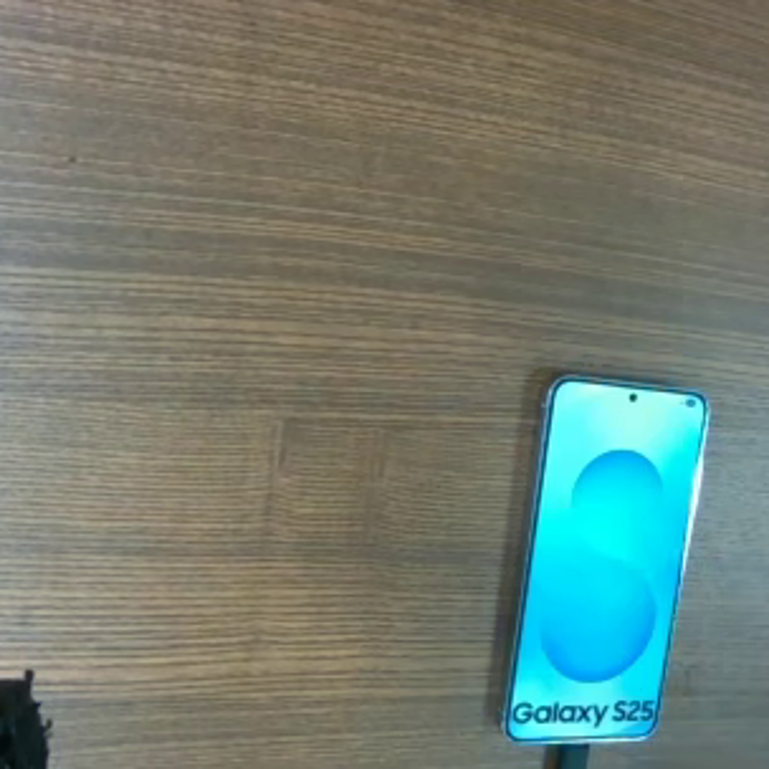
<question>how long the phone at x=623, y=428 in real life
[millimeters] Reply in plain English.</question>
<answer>The maximum extent of the phone at x=623, y=428 is roughly 146 millimeters.</answer>
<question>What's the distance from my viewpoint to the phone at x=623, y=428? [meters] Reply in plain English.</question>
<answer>The phone at x=623, y=428 sits 0.318 meters from the camera.</answer>
